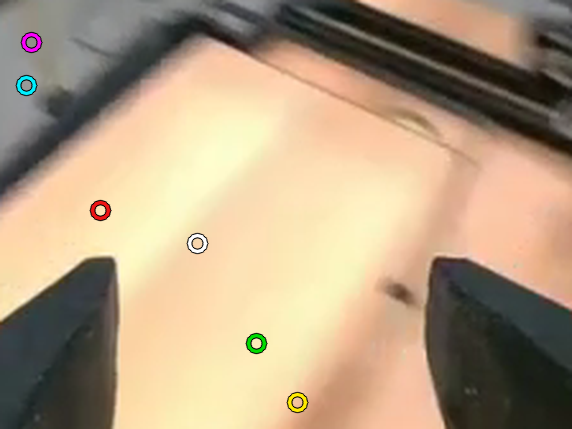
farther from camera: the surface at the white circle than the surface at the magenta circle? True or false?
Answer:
False.
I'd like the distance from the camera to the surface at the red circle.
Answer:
Approximately 45.8 centimeters.
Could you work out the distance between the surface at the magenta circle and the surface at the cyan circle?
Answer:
Approximately 18.8 centimeters.
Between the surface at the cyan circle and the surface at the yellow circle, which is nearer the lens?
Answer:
The surface at the yellow circle.
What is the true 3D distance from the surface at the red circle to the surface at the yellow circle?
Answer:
Approximately 15.2 centimeters.
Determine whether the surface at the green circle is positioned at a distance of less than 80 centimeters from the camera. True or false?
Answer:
True.
